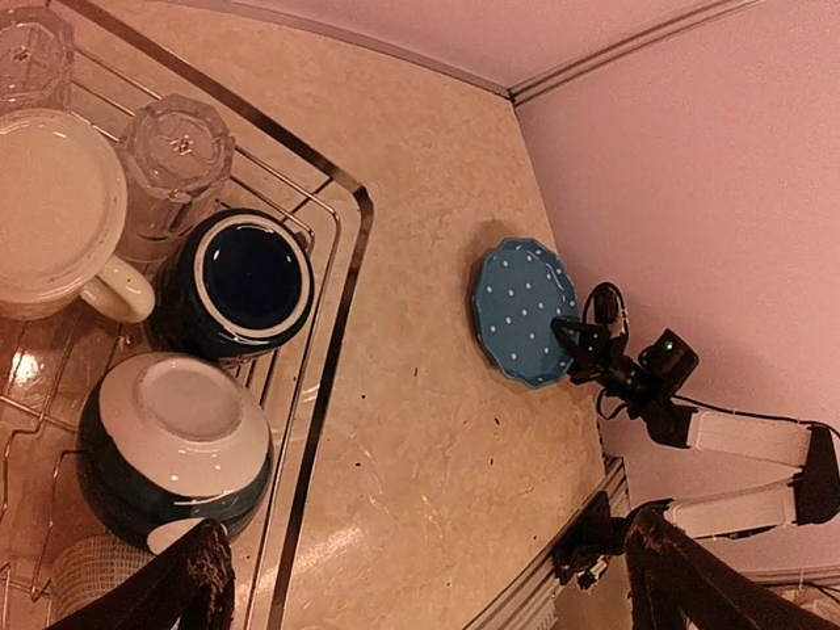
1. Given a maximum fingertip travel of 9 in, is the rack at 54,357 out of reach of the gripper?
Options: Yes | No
Yes
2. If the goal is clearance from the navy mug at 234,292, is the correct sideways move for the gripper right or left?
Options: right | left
right
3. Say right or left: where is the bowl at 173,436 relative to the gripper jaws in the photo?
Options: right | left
left
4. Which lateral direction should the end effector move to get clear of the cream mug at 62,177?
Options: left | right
right
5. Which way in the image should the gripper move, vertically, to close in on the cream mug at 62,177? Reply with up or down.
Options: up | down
up
